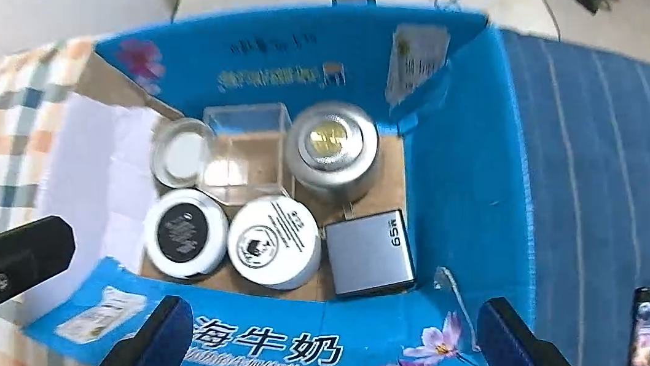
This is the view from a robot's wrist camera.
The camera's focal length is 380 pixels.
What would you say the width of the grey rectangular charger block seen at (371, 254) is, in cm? Best guess: 5.6 centimetres.
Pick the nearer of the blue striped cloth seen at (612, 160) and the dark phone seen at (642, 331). The closer one is the dark phone.
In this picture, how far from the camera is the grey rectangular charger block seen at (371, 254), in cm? It's about 25.9 centimetres away.
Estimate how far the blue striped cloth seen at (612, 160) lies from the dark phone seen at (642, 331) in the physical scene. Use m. Best guess: 0.165 metres.
